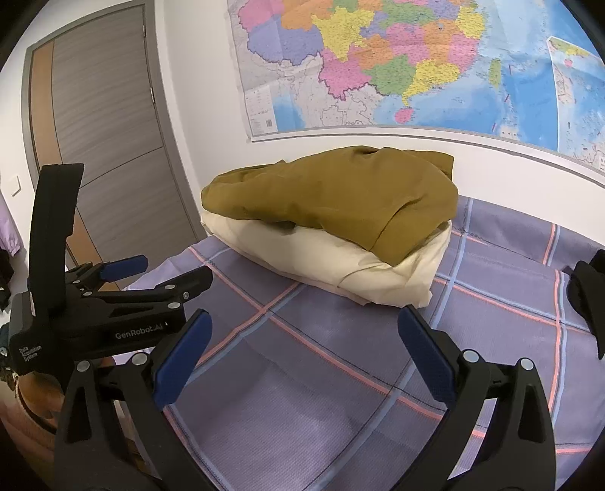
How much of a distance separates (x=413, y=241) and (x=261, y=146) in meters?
0.532

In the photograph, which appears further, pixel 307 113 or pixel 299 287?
pixel 307 113

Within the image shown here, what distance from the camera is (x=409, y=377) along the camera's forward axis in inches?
6.18

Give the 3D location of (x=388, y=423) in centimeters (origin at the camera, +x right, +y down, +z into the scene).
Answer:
(6.4, 13.3, 12.9)

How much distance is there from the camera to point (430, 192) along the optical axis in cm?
22.9

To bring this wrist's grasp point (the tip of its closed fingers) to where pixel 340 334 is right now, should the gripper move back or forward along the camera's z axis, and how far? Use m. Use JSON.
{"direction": "forward", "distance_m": 0.083}

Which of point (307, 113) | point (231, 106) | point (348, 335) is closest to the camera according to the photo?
point (348, 335)

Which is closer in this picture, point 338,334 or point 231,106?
point 338,334

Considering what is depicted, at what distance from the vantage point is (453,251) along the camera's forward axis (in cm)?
26.1

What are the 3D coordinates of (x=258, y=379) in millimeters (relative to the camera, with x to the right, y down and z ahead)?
(-42, 120, 185)

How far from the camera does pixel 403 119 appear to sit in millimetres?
311

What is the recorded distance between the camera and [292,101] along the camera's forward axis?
436 mm

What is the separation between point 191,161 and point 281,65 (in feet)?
2.660

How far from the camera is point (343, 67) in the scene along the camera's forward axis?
0.315m

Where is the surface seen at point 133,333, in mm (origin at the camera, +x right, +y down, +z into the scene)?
(-83, 42, 84)

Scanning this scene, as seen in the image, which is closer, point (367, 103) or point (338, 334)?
point (338, 334)

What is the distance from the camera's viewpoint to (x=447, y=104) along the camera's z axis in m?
0.244

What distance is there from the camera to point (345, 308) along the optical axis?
0.779ft

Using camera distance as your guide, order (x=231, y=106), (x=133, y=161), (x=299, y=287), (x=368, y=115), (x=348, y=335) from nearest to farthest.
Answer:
1. (x=348, y=335)
2. (x=299, y=287)
3. (x=368, y=115)
4. (x=231, y=106)
5. (x=133, y=161)

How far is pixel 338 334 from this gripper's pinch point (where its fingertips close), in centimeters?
10.2

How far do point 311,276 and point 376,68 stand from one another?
340 millimetres

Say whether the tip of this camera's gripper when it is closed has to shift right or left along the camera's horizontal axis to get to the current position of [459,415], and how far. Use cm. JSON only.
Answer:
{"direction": "right", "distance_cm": 4.3}

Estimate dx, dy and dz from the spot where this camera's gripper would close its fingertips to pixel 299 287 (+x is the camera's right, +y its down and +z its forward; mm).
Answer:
(-7, 13, 148)

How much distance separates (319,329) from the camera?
0.222 metres

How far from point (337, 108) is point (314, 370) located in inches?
16.69

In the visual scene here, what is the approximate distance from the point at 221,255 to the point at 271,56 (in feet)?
1.468

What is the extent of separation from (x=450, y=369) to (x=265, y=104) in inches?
23.85
